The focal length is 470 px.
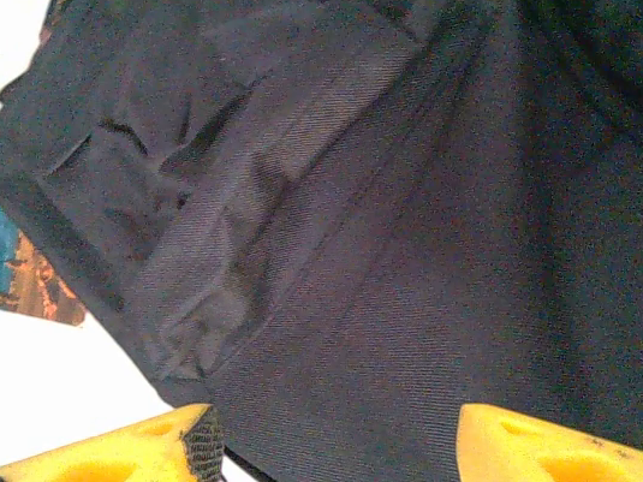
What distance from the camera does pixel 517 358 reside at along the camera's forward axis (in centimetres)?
17.9

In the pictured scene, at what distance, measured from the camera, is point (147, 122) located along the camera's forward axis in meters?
0.26

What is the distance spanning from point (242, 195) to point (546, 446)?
0.555ft

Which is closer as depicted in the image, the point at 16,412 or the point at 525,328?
the point at 525,328

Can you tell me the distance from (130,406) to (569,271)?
1.154ft

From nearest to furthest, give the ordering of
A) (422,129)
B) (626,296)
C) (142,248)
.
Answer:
(626,296) < (422,129) < (142,248)

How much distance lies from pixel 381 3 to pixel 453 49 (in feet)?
0.14

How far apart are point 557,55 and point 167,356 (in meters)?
0.23

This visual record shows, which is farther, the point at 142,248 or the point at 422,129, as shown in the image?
the point at 142,248

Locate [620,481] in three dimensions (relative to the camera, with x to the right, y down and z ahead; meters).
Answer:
(0.042, 0.033, 0.063)

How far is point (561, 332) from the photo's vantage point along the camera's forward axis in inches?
7.09

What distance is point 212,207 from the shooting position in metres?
0.22

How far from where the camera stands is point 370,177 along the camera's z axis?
21.4 centimetres

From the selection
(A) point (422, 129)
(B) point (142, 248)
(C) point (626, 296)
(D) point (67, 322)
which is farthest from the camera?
(D) point (67, 322)

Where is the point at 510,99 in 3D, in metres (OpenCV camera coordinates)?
(0.082, -0.062, 0.204)

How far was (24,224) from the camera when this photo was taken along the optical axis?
1.014 feet

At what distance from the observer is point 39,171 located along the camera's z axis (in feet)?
1.02

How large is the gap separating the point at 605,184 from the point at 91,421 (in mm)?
422

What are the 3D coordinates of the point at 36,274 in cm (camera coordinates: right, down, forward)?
(-27.0, 3.2, 45.3)

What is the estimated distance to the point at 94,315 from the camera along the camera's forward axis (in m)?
0.29

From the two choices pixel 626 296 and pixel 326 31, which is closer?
pixel 626 296

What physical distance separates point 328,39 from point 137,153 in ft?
0.40

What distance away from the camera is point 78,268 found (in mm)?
290
